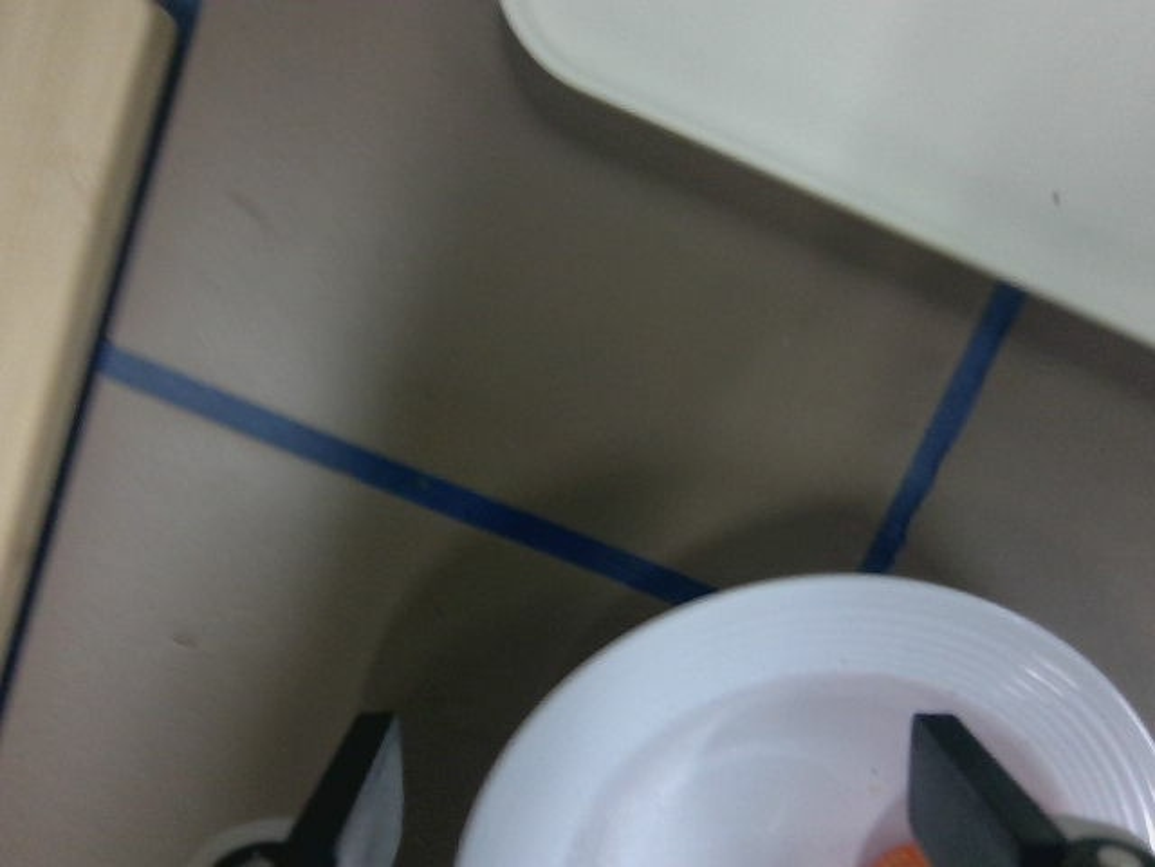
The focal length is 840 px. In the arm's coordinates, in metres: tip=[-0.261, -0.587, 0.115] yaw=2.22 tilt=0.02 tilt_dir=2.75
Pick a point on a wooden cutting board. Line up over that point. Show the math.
Wooden cutting board: at (82, 62)
Where the gripper would land: (616, 576)
Offset right in the picture ≈ -0.158 m
Offset up in the picture ≈ 0.163 m
Picture right, in the arm's axes = (cos(yaw), sin(yaw)) = (cos(2.22), sin(2.22)) = (-0.605, 0.797)
Picture up, in the arm's axes = (-sin(yaw), cos(yaw)) = (-0.797, -0.605)
Move = offset right · picture right + offset up · picture up = -0.158 · (-0.605, 0.797) + 0.163 · (-0.797, -0.605) = (-0.034, -0.225) m
Target = tip + move = (-0.261, -0.587) + (-0.034, -0.225) = (-0.295, -0.812) m
Length of the move = √((-0.034)² + (-0.225)²) = 0.228 m
Lined up already (within 0.02 m)? 0.228 ≥ 0.02, so no
